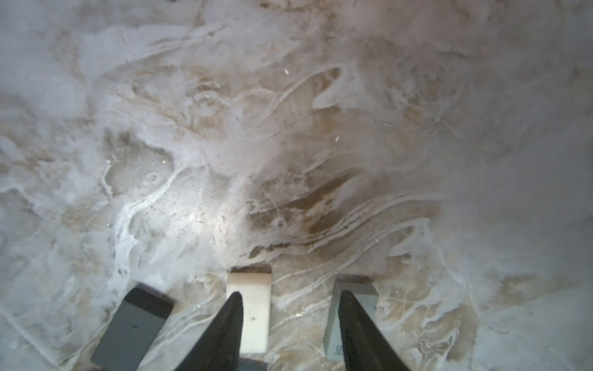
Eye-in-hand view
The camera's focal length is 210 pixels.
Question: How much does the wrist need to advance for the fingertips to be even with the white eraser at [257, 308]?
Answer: 14mm

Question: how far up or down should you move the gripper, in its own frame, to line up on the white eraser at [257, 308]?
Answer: down: 24mm

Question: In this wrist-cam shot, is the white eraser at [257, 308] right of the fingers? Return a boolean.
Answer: false

